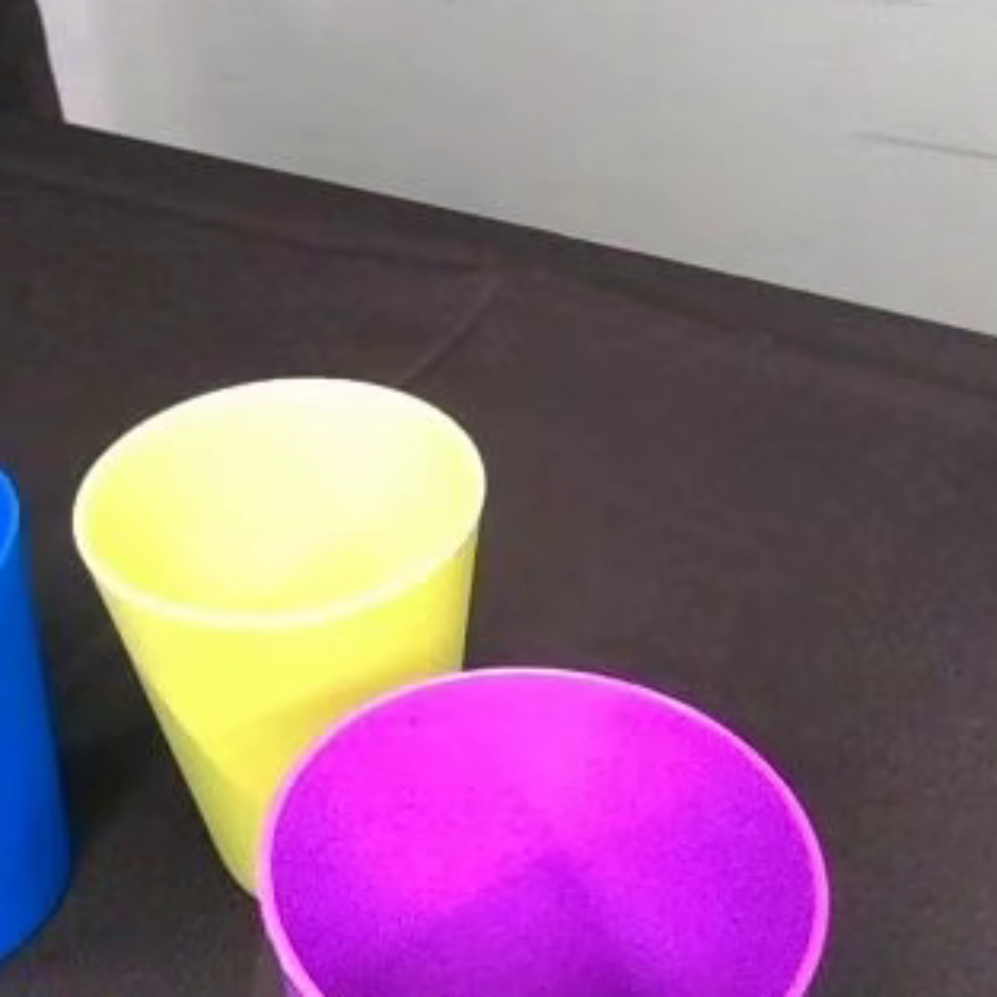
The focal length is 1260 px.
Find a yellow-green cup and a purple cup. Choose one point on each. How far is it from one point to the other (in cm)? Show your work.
Yellow-green cup: pixel (285, 565), depth ~ 23.4 cm
Purple cup: pixel (536, 912), depth ~ 17.2 cm
Gap in the image plane ~ 6.3 cm
Depth gap = 23.4 - 17.2 = 6.2 cm
Straight-line distance = sqrt(gap in the image plane**2 + depth gap**2) = sqrt(6.3**2 + 6.2**2) = 8.8 cm
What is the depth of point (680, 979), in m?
0.165
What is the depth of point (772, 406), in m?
0.355
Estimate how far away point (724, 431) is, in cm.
34.7
